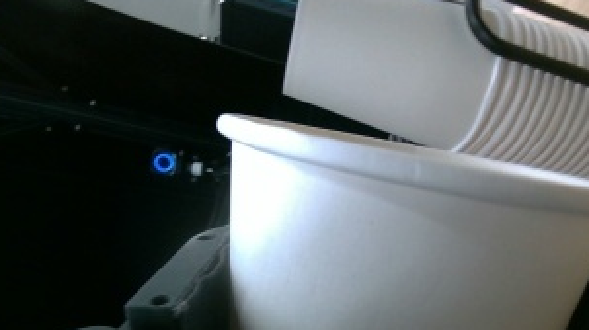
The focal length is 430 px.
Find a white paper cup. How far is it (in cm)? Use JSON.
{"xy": [416, 252], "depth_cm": 5.6}
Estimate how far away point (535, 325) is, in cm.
6.5
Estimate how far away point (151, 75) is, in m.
1.25
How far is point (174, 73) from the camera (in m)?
1.26
